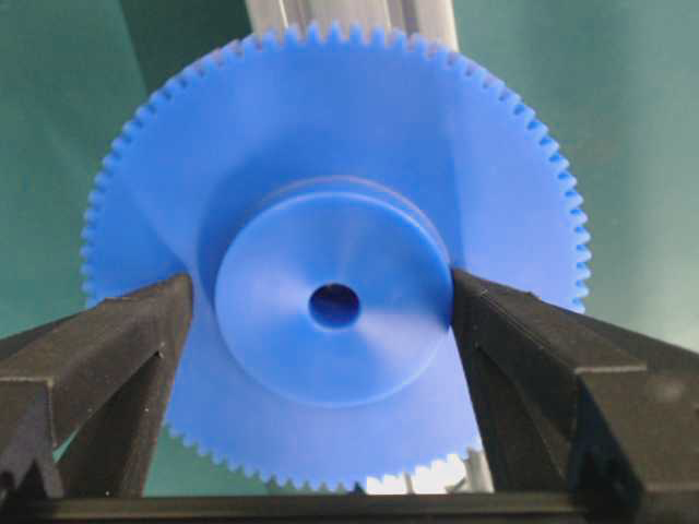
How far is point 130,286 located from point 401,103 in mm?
75

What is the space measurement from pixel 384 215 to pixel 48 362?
75 millimetres

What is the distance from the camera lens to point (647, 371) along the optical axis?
0.093 m

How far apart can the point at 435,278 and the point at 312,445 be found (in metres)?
0.060

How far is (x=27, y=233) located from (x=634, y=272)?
0.236 m

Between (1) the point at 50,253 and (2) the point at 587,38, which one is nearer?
(2) the point at 587,38

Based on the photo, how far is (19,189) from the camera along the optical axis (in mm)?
265

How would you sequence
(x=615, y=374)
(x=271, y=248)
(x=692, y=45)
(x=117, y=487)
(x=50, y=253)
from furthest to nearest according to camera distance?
(x=50, y=253) → (x=692, y=45) → (x=271, y=248) → (x=117, y=487) → (x=615, y=374)

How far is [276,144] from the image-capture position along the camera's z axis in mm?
158

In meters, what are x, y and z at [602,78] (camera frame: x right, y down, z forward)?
(0.091, -0.061, 0.237)

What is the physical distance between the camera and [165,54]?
0.242m

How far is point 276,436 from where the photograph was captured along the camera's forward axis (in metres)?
0.182

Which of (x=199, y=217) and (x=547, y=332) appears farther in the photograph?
(x=199, y=217)

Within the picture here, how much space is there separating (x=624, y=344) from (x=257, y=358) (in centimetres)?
8.7

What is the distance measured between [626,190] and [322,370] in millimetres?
147

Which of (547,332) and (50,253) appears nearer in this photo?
(547,332)

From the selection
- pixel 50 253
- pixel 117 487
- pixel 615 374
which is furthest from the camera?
pixel 50 253

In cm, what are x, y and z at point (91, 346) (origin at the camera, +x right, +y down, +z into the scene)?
(-3.9, 1.4, 11.1)

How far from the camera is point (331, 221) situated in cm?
15.1

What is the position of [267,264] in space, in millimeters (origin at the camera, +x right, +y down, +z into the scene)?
(-16, 2, 155)

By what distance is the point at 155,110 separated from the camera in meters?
0.152

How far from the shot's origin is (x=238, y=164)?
0.159 meters

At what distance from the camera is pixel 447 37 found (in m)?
0.223
